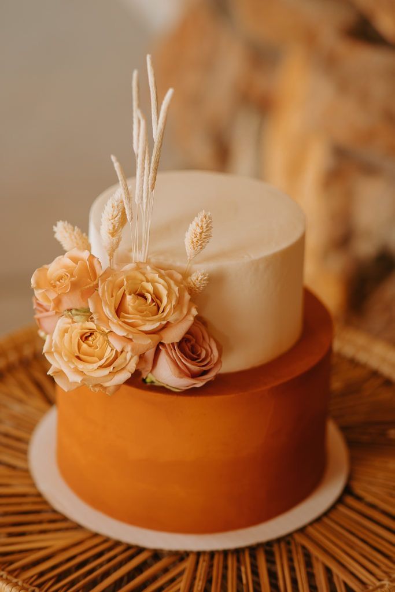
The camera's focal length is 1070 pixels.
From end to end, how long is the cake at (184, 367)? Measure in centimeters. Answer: about 33.5 centimeters
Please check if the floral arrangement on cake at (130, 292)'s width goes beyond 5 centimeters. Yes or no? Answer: yes
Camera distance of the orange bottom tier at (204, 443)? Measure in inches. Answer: about 29.9 inches
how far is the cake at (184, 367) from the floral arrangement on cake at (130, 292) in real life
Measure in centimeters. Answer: about 6.3 centimeters
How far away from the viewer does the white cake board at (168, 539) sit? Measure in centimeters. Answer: about 78.7 centimeters
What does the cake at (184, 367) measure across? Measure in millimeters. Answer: about 202 millimeters
